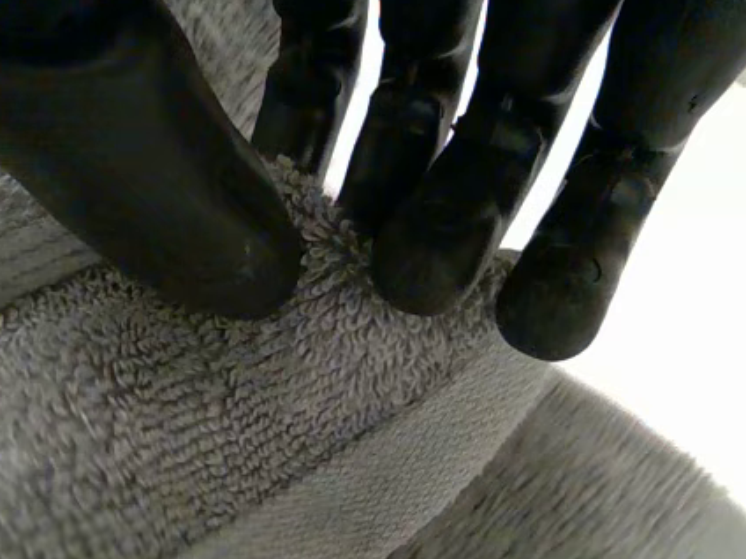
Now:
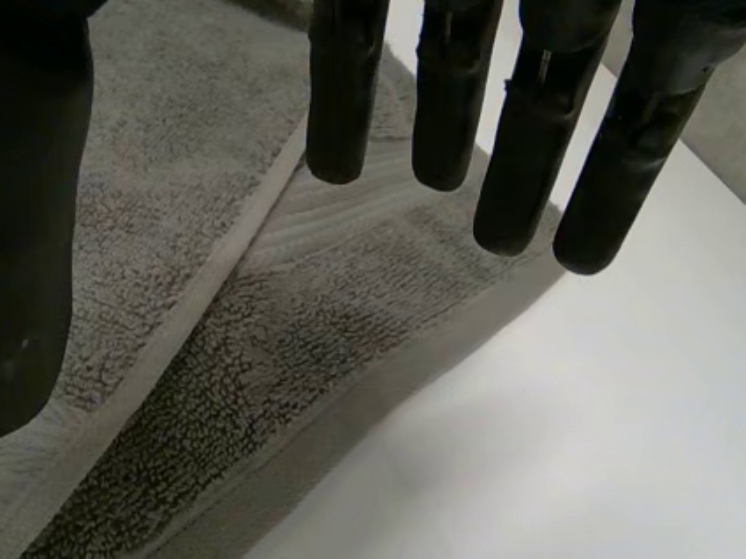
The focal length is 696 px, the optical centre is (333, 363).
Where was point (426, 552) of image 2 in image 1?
out of view
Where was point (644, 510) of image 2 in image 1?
out of view
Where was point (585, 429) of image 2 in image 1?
out of view
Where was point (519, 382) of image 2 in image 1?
out of view
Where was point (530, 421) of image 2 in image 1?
out of view
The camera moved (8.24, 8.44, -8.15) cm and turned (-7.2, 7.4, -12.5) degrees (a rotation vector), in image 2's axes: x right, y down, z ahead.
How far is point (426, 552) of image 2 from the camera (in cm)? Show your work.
Match in image 1: out of view, so can't triangulate
Depth: about 20.7 cm
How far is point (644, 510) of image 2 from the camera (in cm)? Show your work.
Match in image 1: out of view, so can't triangulate
Depth: about 26.5 cm
